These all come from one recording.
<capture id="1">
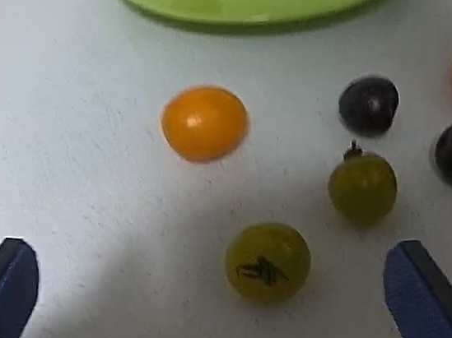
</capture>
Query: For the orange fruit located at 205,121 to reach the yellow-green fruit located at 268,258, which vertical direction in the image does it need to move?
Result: down
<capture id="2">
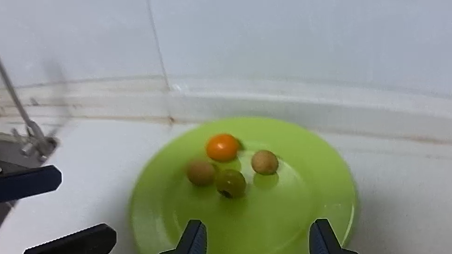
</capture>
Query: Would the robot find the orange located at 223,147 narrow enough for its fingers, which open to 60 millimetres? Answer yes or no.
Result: yes
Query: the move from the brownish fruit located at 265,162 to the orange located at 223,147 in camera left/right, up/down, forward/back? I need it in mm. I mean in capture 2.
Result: 44 left; 15 up; 8 forward
